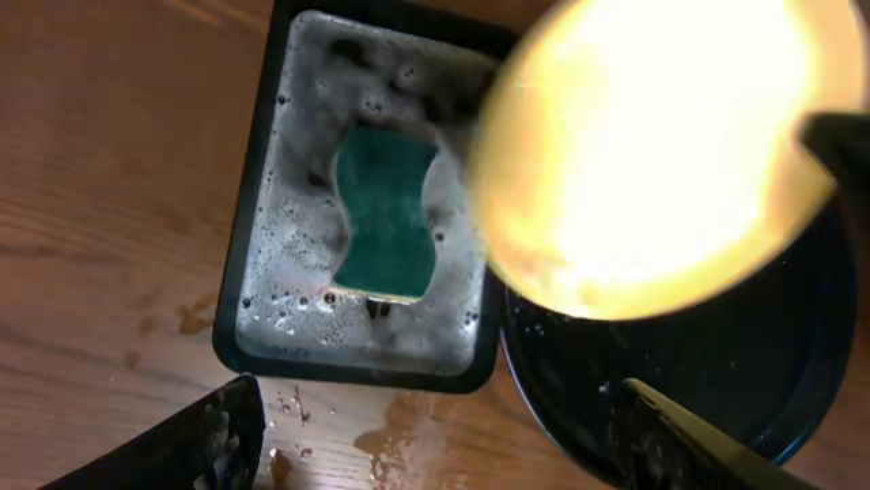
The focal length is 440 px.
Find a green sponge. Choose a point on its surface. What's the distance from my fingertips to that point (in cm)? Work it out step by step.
Where the fingertips would meet: pixel (433, 401), depth ≈ 9.5 cm
Green sponge: pixel (385, 161), depth ≈ 31.0 cm
Ahead = object depth − fingertip depth = 31.0 − 9.5 = 21.5 cm
Right of the fingertips ≈ -3.6 cm
Down from the fingertips ≈ -9.3 cm
Straight-line distance = √(ahead² + right² + down²) = √(21.5² + (-3.6)² + (-9.3)²) = 23.7 cm
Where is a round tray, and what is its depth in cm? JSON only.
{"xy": [744, 355], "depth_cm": 40.1}
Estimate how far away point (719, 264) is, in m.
0.235
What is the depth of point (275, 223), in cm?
31.2
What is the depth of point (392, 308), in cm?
32.8
